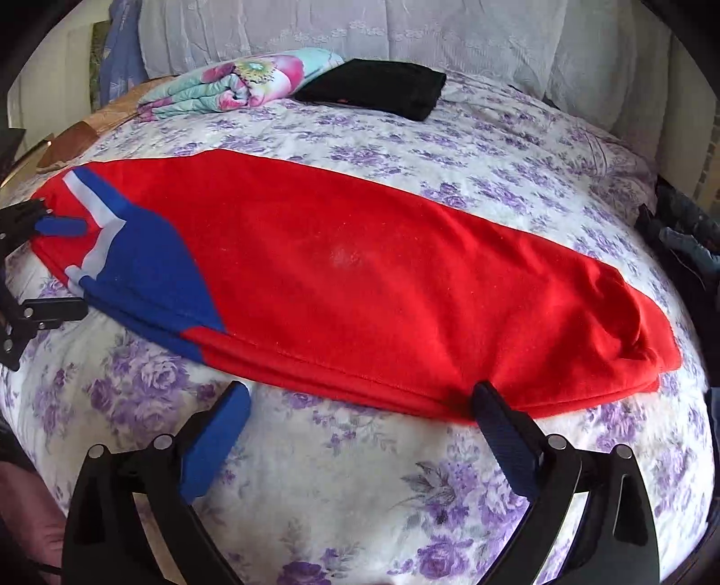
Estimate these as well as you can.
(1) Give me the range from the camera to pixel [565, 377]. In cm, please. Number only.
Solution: 11
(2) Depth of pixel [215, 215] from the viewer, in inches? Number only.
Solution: 7
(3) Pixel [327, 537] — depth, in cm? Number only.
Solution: 7
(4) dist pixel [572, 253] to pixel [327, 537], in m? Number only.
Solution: 0.21
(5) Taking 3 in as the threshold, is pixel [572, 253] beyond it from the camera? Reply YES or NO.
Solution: YES
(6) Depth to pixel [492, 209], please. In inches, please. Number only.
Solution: 9
